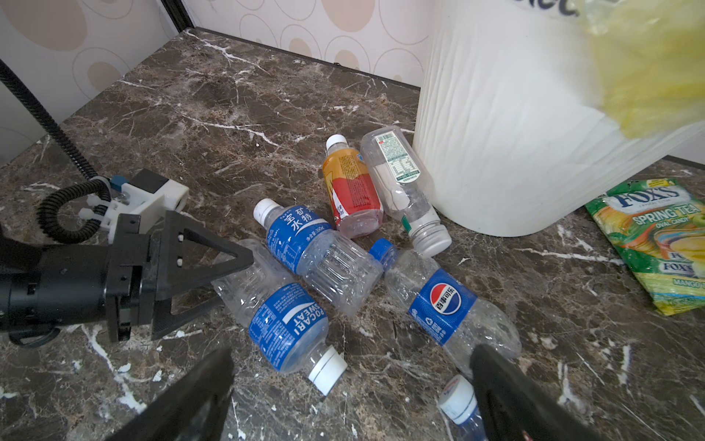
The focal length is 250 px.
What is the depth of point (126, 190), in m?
0.23
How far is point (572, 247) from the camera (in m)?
0.30
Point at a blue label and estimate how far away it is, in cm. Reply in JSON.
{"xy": [441, 305], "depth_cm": 22.3}
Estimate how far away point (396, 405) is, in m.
0.24
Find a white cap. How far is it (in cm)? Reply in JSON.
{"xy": [331, 365], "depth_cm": 20.9}
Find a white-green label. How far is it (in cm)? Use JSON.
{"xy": [405, 170], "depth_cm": 29.1}
